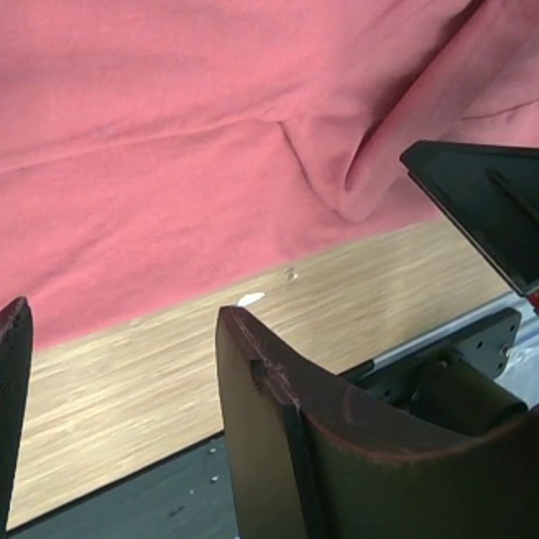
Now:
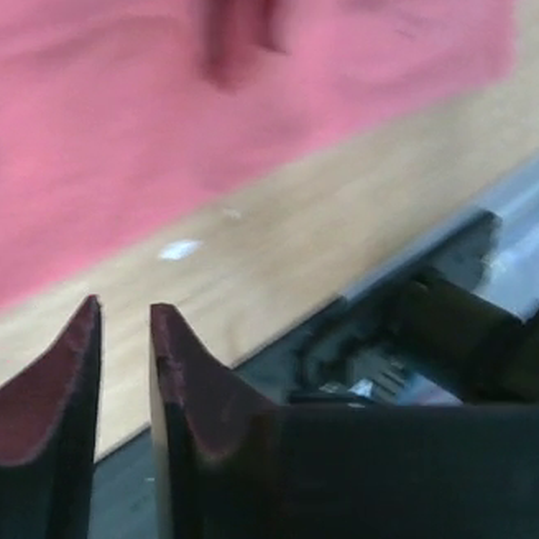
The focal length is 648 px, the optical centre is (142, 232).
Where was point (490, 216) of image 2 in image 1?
[514, 311]
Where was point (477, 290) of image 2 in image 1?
[492, 376]
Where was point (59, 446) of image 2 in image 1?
on the gripper
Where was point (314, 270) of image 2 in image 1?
[353, 334]
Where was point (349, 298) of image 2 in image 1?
[376, 362]
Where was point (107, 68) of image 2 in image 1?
[228, 153]
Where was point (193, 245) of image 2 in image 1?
[261, 297]
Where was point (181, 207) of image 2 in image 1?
[260, 266]
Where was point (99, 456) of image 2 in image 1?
[153, 458]
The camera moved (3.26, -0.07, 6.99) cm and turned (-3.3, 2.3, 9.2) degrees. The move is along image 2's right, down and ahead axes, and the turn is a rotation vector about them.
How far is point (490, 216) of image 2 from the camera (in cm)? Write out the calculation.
Match in image 1: (514, 311)
Lens distortion: small
Without the rotation = (514, 311) rotated by (3.3, -2.3, -9.2) degrees = (484, 215)
Disparity in x = 484 − 490 = -6 px, too small to triangulate
Depth ≈ 46.0 cm
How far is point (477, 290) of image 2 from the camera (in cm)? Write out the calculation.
Match in image 1: (492, 376)
Lens distortion: small
Without the rotation = (492, 376) rotated by (3.3, -2.3, -9.2) degrees = (471, 281)
Disparity in y = 281 − 290 = -9 px, too small to triangulate
Depth ≈ 49.0 cm
